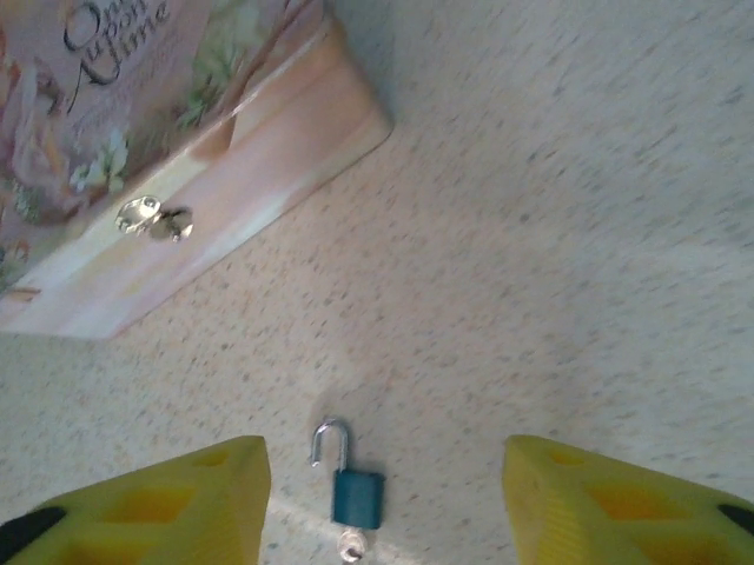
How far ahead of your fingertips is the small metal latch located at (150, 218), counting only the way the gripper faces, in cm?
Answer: 13.9 centimetres
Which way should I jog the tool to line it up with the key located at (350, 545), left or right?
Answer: Left
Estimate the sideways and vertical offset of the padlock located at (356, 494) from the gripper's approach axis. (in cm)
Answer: Left 1.2 centimetres, down 11.3 centimetres
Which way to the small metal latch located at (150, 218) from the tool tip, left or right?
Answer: Left
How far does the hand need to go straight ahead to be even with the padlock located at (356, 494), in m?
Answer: 0.084 metres
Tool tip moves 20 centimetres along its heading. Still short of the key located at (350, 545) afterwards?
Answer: No
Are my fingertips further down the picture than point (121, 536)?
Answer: No
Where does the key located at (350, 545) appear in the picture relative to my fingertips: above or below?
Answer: Below
